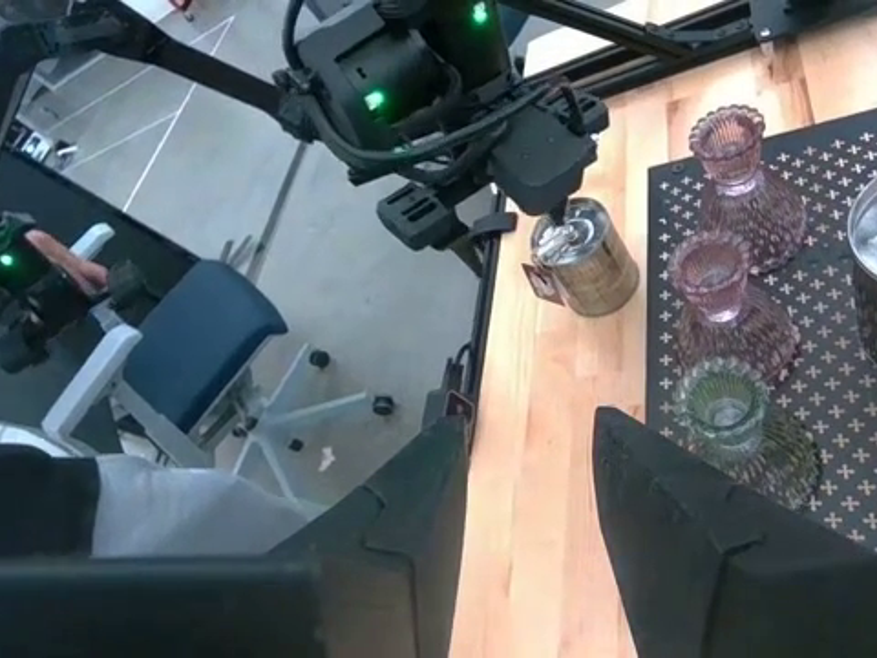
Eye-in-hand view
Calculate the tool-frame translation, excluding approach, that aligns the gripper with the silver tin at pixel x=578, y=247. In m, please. It's 0.07 meters right and 0.05 meters down in the gripper's frame.
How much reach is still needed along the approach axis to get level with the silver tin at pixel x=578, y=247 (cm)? Around 39 centimeters to go.
